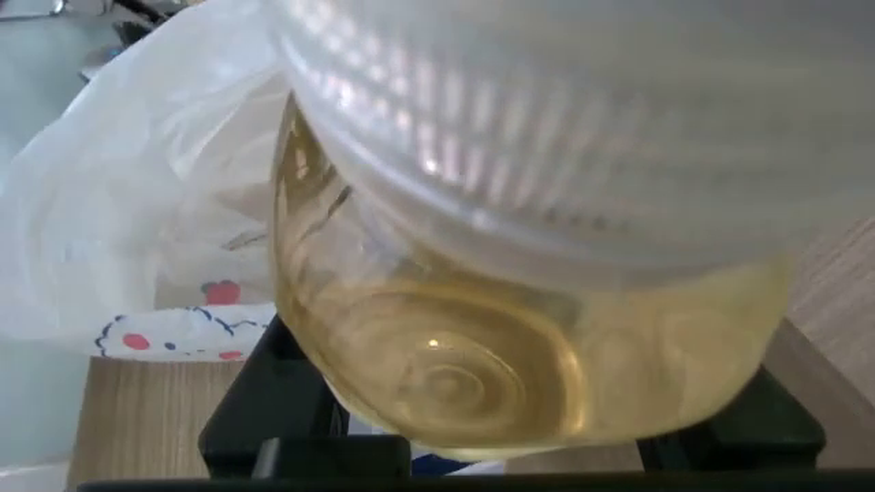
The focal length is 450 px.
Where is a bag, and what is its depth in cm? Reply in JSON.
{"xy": [138, 193], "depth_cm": 30.5}
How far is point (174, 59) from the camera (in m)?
0.252
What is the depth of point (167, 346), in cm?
26.0
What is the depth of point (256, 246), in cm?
36.8
